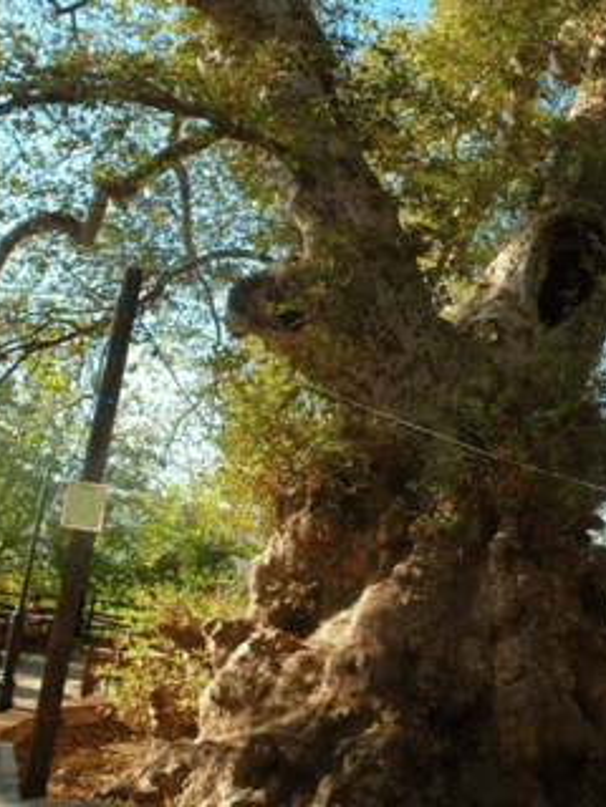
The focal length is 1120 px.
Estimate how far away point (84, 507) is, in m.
6.828
